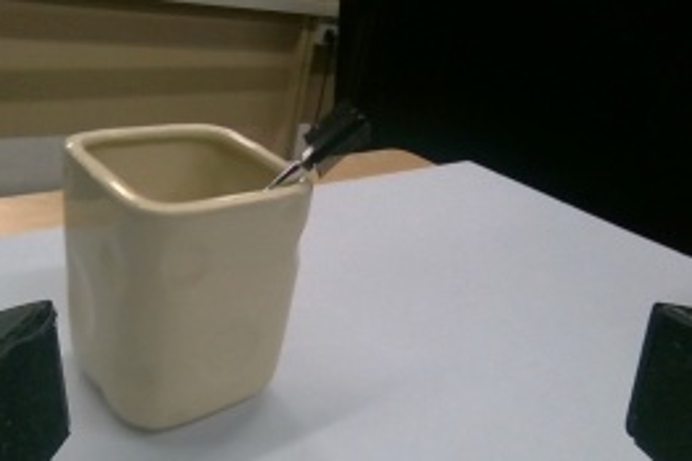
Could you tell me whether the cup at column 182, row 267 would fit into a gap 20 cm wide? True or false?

true

